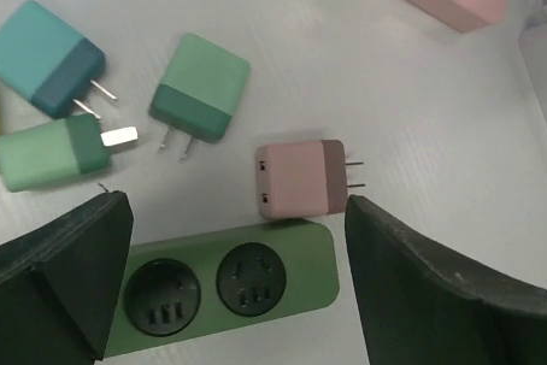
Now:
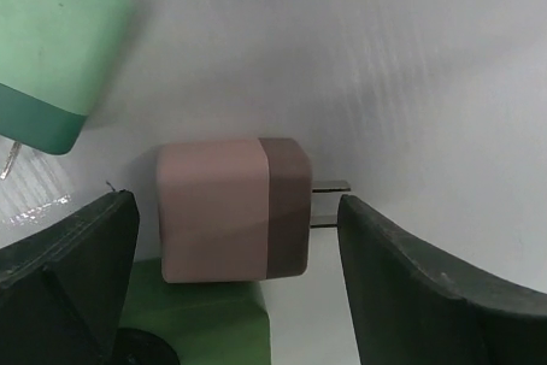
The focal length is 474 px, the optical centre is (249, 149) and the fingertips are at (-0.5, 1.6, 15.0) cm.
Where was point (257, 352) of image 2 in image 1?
[327, 257]
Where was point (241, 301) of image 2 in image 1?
[315, 225]
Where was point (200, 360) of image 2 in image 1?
[296, 266]
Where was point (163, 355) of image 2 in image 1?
[276, 259]
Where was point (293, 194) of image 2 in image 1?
[337, 165]
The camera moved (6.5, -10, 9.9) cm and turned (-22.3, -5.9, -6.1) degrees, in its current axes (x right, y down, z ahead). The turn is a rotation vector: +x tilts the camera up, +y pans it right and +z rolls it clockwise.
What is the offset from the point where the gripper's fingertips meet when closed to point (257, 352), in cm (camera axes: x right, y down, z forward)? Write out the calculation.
In image 1: (327, 257)
Lens distortion: small
Without the rotation = (327, 257) rotated by (22.3, 5.9, 6.1) degrees = (375, 81)
Disparity in y = 81 - 352 = -271 px
Pixels from centre = 81 - 149 = -68 px
Depth = (focal length * move down - pixels from centre * move ahead) / disparity = (474 * (-10) - (-68) * 9.9) / (-271) = (-4740 - (-673.2)) / (-271) = -4066.8 / (-271) = 15.0 cm
Right of the camera = (x - centre x) * depth / focal length = (257 - 249) * 15.0 / 474 = 0.3 cm
Down from the camera = (y - centre y) * depth / focal length = (352 - 149) * 15.0 / 474 = 6.4 cm
From the fingertips = (right, down, depth) - fingertips = (0.3, 6.4, 15.0) - (-0.5, 1.6, 15.0) = (0.8, 4.8, 0.0) cm
Would closing now pinch that exact spot? no
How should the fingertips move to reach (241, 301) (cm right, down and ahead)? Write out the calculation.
In image 1: (315, 225)
Lens distortion: small
Without the rotation = (315, 225) rotated by (22.3, 5.9, 6.1) degrees = (369, 47)
Disparity in y = 47 - 301 = -254 px
Pixels from centre = 47 - 149 = -102 px
Depth = (focal length * move down - pixels from centre * move ahead) / disparity = (474 * (-10) - (-102) * 9.9) / (-254) = (-4740 - (-1009.8)) / (-254) = -3730.2 / (-254) = 14.7 cm
Right of the camera = (x - centre x) * depth / focal length = (241 - 249) * 14.7 / 474 = -0.2 cm
Down from the camera = (y - centre y) * depth / focal length = (301 - 149) * 14.7 / 474 = 4.7 cm
From the fingertips = (right, down, depth) - fingertips = (-0.2, 4.7, 14.7) - (-0.5, 1.6, 15.0) = (0.3, 3.1, -0.3) cm
Would closing now pinch that exact spot? maybe
